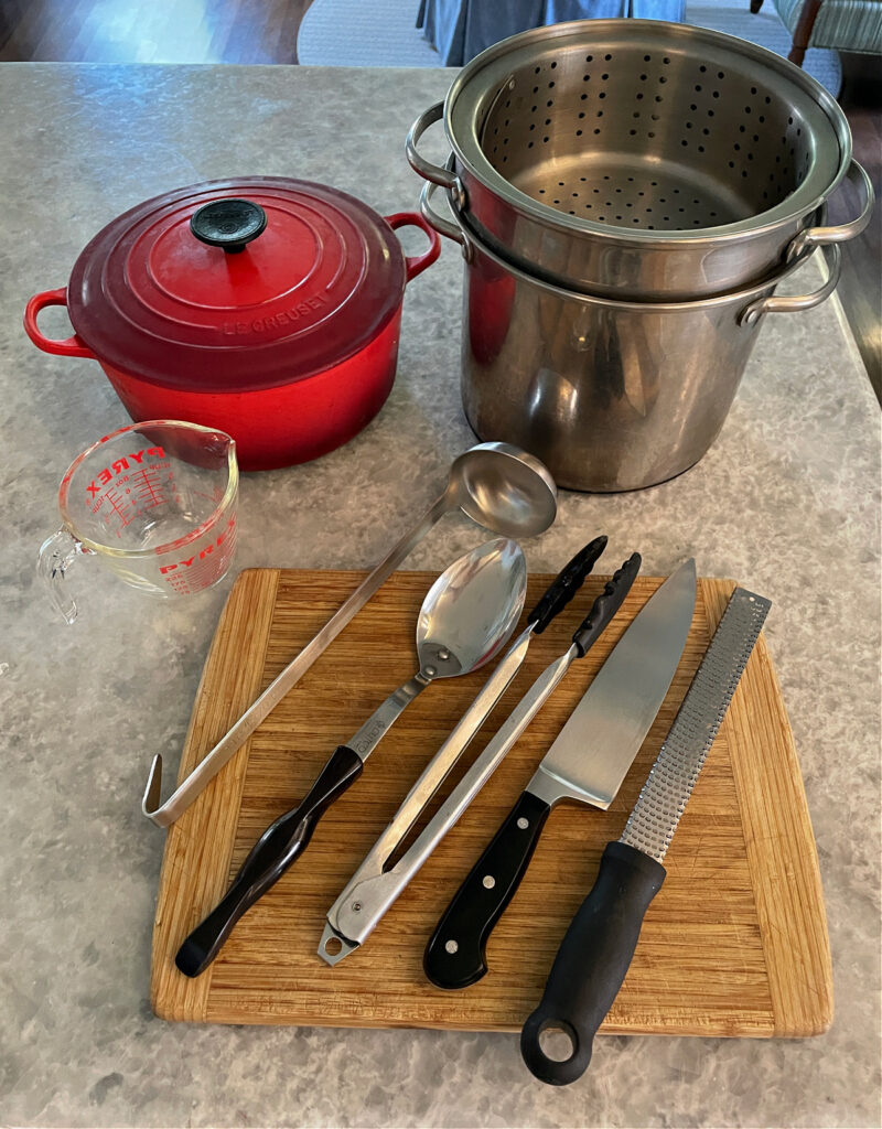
Input: dist the kitchen tongs at 393,880 to the dutch oven lid at 237,285 (cm)?
Output: 41.3 centimeters.
Input: Can you tell how far the dutch oven lid is from the camera (cm)?
Output: 88.9 centimeters.
Input: Work out which of the kitchen tongs and the point at 97,311 is closer to the camera.
Output: The kitchen tongs.
Input: Determine the distance from the point at 116,742 to the point at 97,311. Measure in cm.
Output: 29.4 centimeters.
